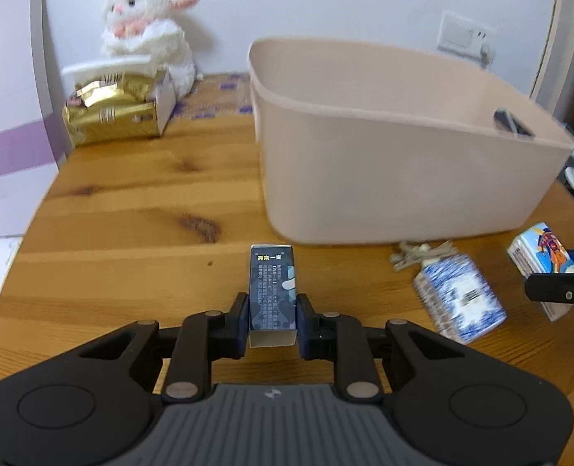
Measure the straight-line distance from pixel (69, 127) to pixel (291, 137). Use cm.
Answer:
The distance is about 32.8 cm.
At what distance from the camera does pixel (373, 288) appear in cm?
Answer:
21.8 cm from the camera.
Is pixel (202, 356) or is pixel (227, 353) the farther one from the camera?
Answer:
Looks like pixel (227, 353).
